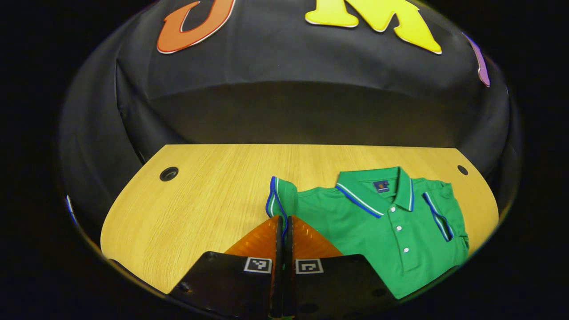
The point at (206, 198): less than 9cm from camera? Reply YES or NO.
NO
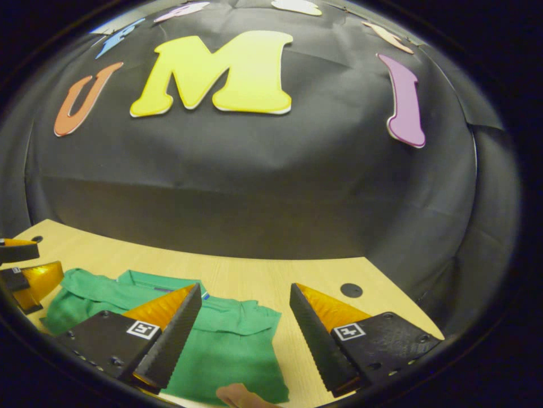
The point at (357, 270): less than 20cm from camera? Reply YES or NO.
NO
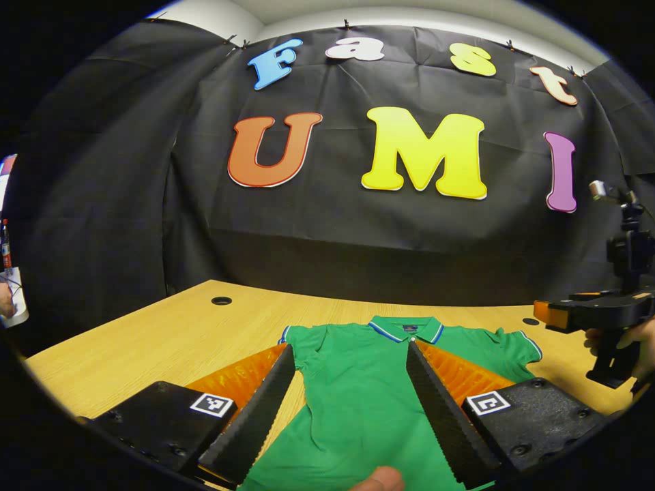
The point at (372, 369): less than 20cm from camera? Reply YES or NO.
NO
